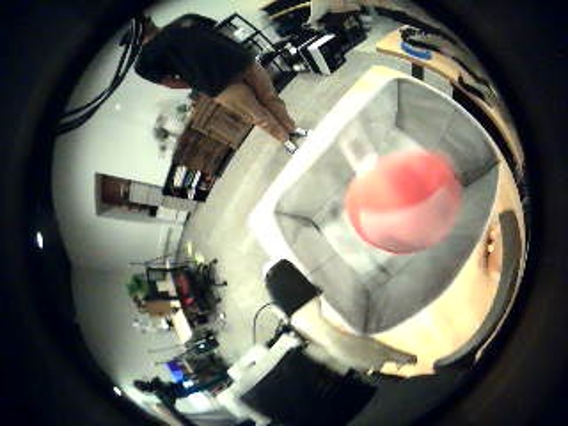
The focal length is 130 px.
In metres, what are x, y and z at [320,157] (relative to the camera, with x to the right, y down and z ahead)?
(0.054, -0.076, 0.181)

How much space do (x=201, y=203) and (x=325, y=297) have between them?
2822 millimetres

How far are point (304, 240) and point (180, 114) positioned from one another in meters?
2.333

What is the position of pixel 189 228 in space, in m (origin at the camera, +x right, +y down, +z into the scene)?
(-2.170, 0.423, 2.680)

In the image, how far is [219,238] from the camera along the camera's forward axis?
187.7 centimetres

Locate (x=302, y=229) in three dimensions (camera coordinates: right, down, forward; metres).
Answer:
(0.038, 0.039, 0.254)

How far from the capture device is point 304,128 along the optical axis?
4.345 feet

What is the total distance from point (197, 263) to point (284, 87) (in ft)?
11.340

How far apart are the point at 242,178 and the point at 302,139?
938 mm

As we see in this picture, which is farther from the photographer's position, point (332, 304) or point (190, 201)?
point (190, 201)

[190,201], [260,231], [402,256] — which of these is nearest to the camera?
[402,256]

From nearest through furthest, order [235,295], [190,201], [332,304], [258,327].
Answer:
[332,304] → [258,327] → [235,295] → [190,201]

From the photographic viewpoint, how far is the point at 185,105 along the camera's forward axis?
1.293 meters

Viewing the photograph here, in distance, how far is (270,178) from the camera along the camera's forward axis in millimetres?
1452

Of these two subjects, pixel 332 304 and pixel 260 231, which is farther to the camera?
pixel 260 231

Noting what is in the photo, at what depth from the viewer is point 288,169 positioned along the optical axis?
1.284ft

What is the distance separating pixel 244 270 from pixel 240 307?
22.51 inches

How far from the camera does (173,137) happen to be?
1435mm

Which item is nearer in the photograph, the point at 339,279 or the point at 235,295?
the point at 339,279

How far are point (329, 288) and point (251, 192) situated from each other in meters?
1.542

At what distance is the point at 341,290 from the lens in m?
0.182

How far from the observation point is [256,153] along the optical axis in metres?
1.667

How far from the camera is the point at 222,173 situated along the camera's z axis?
2093 mm
